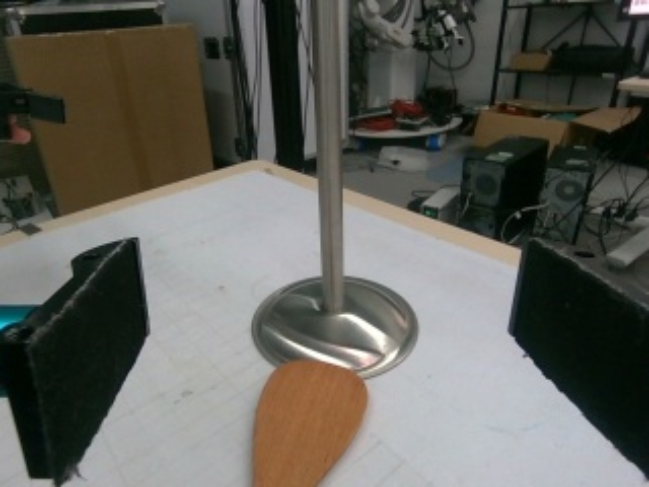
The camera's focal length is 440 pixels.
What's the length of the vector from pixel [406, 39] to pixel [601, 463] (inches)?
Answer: Around 123.2 in.
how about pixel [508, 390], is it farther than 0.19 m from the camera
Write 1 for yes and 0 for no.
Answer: 1
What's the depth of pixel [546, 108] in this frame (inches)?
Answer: Pixel [546, 108] sits about 103.5 in away.
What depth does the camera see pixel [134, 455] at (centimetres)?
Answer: Approximately 28.2 cm.
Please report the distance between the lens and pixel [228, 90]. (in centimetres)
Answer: Close to 231.4 cm.
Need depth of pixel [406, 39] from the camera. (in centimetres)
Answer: Pixel [406, 39] sits about 300.0 cm away.
